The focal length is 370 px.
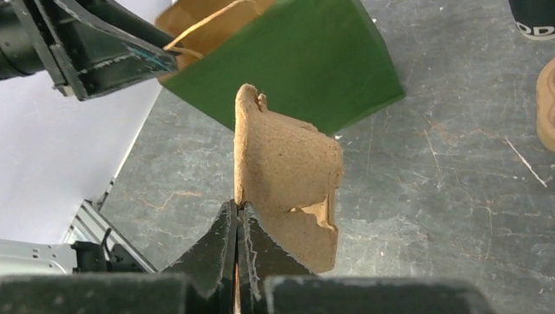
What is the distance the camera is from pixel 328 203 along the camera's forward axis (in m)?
0.168

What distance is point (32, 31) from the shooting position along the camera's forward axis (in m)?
0.263

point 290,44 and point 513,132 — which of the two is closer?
point 290,44

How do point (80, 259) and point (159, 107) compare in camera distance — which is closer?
point (80, 259)

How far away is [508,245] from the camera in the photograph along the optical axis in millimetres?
415

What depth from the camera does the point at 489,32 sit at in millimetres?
511

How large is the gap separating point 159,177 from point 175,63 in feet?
1.652

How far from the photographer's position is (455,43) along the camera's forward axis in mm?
530

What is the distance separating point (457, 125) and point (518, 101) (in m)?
0.068

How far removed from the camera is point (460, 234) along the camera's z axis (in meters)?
0.442

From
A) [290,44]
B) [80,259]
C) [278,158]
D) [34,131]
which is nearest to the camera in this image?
[278,158]

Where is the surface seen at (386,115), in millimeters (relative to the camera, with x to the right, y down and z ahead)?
(154, -58, 544)

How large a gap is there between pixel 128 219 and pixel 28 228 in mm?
269

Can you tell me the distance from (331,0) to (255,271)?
35.1 centimetres

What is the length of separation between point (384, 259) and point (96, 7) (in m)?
0.421

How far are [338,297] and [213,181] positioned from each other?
0.660 metres

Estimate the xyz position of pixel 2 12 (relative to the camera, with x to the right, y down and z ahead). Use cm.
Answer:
(-21.7, -11.4, 27.3)

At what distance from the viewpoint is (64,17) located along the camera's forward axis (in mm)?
264

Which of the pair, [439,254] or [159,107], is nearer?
[439,254]

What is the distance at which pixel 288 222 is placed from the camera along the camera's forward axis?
0.158m

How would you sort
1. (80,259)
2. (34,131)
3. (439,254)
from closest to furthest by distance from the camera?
(439,254) < (80,259) < (34,131)

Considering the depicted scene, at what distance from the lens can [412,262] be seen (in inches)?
17.99

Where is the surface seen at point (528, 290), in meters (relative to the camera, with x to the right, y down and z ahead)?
(0.253, 0.135, 0.393)
